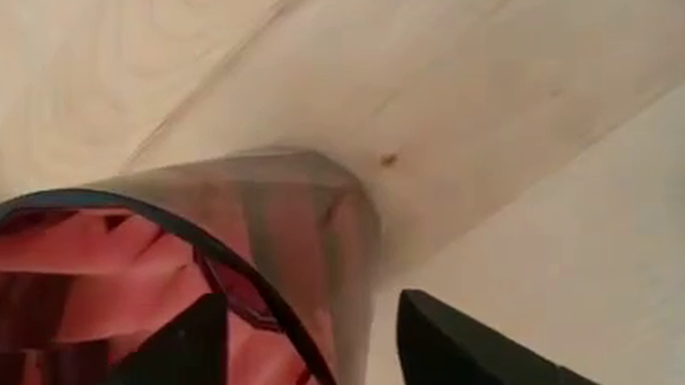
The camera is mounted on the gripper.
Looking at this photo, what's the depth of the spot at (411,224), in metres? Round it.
The range from the camera to the spot at (411,224) is 0.20 metres.
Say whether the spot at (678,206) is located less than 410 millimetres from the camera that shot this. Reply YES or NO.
YES.
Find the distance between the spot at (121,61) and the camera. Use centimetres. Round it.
The range from the camera to the spot at (121,61) is 21 centimetres.
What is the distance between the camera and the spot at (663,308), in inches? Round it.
Seen from the camera, the spot at (663,308) lies at a depth of 8 inches.
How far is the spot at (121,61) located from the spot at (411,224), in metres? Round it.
The straight-line distance between the spot at (121,61) and the spot at (411,224) is 0.12 metres.
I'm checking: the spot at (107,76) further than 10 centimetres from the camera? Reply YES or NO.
YES.
